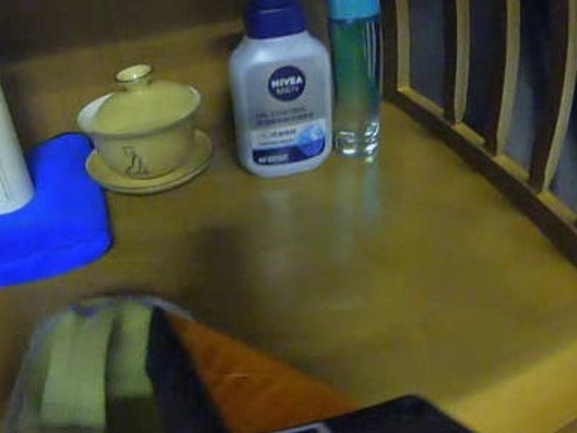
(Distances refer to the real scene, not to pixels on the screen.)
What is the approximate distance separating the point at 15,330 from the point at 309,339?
5.55 inches

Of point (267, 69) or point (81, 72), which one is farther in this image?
point (81, 72)

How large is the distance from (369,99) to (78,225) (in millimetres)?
206

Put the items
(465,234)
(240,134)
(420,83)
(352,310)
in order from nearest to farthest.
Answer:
(352,310) → (465,234) → (240,134) → (420,83)

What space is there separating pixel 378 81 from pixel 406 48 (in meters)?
0.079

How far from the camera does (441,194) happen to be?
0.996ft

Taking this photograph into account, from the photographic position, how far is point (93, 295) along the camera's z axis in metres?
0.237

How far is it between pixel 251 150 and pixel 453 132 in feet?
0.488

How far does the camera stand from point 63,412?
125mm

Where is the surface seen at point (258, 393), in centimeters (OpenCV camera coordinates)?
(-0.3, 4.7, 11.0)

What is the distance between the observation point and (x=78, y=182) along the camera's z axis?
0.290 metres

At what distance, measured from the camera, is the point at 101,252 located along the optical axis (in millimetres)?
256

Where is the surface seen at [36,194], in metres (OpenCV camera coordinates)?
(-0.156, -0.014, 0.278)

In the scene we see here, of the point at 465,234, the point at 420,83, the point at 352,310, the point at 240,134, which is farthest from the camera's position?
the point at 420,83

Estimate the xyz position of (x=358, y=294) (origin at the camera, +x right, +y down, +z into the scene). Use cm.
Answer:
(3.7, 4.3, 24.1)

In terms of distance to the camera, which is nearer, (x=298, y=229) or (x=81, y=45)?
(x=298, y=229)

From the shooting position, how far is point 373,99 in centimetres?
32.3

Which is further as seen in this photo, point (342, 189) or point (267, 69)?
point (342, 189)

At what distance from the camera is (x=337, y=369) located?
20.5cm

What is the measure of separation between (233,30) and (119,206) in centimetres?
17.3

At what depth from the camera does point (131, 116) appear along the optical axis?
0.276m

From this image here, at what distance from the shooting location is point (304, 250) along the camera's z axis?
0.882ft

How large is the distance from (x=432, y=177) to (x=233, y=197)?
134mm
